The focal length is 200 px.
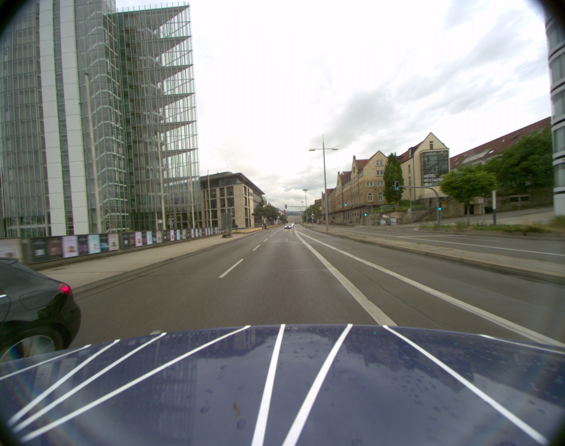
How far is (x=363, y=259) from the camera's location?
8.46 m

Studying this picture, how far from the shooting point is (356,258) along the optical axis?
8688mm

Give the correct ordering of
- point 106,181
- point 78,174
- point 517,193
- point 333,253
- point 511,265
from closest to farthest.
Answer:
point 511,265 → point 333,253 → point 517,193 → point 78,174 → point 106,181

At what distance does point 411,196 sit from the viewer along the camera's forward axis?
50666 mm

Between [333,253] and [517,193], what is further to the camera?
[517,193]

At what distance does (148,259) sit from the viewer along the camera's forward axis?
9.49 meters

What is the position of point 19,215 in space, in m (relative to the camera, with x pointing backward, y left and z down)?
(-48.97, 65.14, -2.38)

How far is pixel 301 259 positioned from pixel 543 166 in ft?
183

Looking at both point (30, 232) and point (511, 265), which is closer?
point (511, 265)

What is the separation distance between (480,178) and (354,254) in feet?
60.8

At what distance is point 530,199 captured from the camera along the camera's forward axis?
40.7 metres

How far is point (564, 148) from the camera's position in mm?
19680

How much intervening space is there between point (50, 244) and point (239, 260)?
6.87 metres

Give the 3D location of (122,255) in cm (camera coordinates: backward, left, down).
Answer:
(-1066, 866, 165)

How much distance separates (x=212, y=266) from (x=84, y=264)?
231 inches

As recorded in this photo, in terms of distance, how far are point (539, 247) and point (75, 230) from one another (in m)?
73.9

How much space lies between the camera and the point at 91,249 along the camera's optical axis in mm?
8884

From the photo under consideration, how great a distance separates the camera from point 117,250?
33.9 feet

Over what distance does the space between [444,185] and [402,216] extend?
2299cm

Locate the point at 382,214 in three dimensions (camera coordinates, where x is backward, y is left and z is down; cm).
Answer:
(-4563, -2271, -247)

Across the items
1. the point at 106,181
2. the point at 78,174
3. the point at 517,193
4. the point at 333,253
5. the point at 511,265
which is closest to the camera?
the point at 511,265

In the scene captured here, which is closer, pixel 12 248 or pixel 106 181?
pixel 12 248

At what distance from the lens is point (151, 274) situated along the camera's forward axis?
7.15 meters
